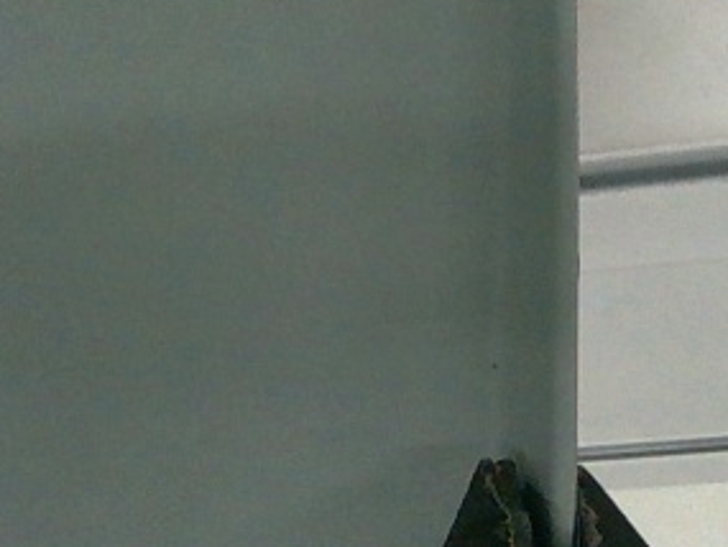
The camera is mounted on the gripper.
What is the distance between the camera and pixel column 37, row 116? No need to be exact. Don't use digits.
Thirteen centimetres.
Out of the tray located at column 54, row 146 and pixel column 647, row 90, which one is the farther away?
Pixel column 647, row 90.
quick q: pixel column 517, row 123 under 20 centimetres from the cam?
Yes.
Need depth of pixel column 274, row 269 from the camera. No need to be exact. Don't use digits.
Twelve centimetres.
depth from camera for pixel column 361, row 116
No need to be exact. Don't use digits.
Twelve centimetres.
What's the depth to pixel column 305, row 218? No need to be exact. Don't use digits.
Twelve centimetres.
Does pixel column 583, row 520 lie beyond 20 centimetres of the camera?
No.
